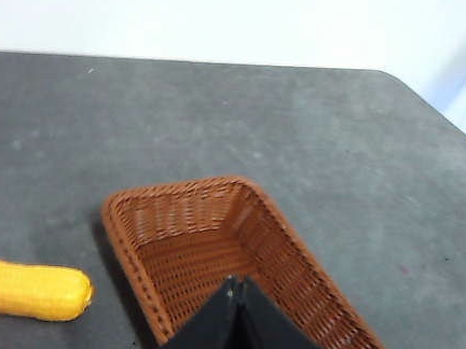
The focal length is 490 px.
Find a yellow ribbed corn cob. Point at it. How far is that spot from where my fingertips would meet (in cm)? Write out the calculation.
Where the fingertips would meet: pixel (237, 293), depth ≈ 13.3 cm
Yellow ribbed corn cob: pixel (51, 293), depth ≈ 42.3 cm
Ahead = object depth - fingertip depth = 42.3 - 13.3 = 29.0 cm
Right of the fingertips ≈ -16.0 cm
Down from the fingertips ≈ 5.8 cm
Total distance = sqrt(ahead^2 + right^2 + down^2) = sqrt(29.0^2 + (-16.0)^2 + 5.8^2) = 33.6 cm
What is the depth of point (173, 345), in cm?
9.2
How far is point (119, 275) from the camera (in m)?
0.508
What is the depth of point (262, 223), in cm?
56.9
